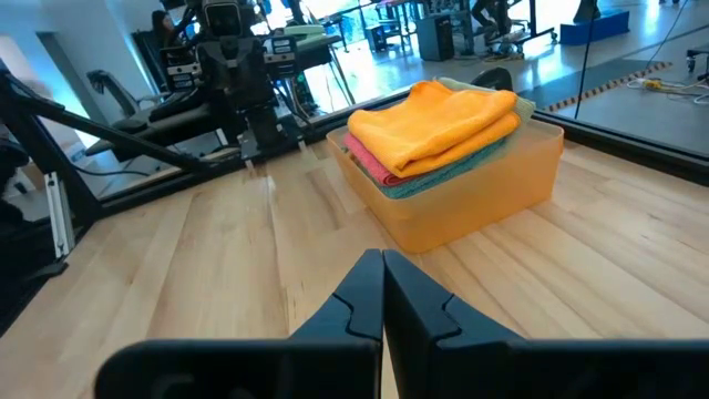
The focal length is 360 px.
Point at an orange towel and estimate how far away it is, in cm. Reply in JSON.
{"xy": [451, 118], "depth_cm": 38.9}
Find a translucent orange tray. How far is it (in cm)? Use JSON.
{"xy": [427, 220], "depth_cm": 32.4}
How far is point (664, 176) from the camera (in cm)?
34.1
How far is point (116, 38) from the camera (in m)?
4.056
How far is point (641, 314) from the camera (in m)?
0.232
